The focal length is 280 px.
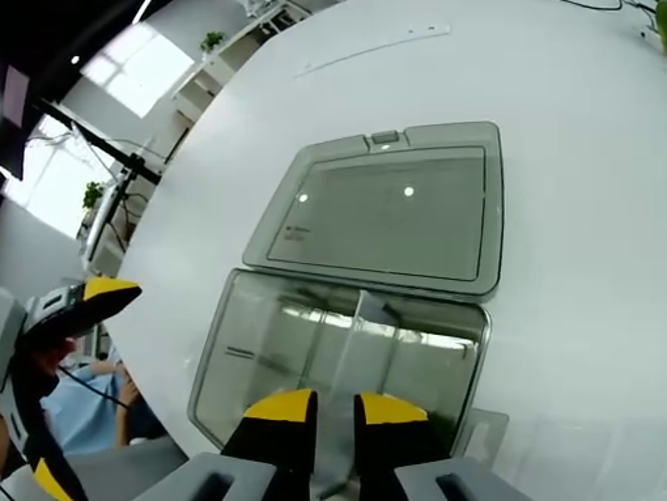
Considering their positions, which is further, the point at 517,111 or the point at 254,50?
the point at 254,50

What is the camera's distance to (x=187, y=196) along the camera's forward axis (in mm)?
444

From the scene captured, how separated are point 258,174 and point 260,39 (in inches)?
167.53

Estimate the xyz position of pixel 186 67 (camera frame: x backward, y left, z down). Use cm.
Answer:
(-388.6, 279.1, -356.2)

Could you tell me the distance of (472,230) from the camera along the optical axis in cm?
12.6

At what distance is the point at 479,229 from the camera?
0.405 ft

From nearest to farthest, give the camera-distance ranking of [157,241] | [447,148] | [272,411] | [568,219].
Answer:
[272,411]
[568,219]
[447,148]
[157,241]

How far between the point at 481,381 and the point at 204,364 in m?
0.17

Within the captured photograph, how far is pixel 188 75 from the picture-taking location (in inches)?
156.72

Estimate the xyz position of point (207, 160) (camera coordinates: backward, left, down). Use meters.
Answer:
(-0.472, 0.240, -0.176)

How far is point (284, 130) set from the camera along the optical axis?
34.4cm

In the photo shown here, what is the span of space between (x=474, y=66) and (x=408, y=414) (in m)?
0.31

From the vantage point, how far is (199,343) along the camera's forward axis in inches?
9.80

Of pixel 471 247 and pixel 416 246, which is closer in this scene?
pixel 471 247

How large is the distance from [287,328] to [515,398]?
0.16 m

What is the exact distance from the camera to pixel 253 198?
0.998 feet

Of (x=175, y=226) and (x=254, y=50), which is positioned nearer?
(x=175, y=226)

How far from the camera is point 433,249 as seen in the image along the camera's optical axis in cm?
13.6

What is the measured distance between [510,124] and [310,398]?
22.7 cm

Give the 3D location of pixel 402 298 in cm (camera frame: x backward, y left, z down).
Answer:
(-12.2, -3.1, 2.2)

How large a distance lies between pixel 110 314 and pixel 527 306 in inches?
10.32

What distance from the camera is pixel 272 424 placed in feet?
0.24

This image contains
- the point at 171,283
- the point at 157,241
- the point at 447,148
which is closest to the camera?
the point at 447,148
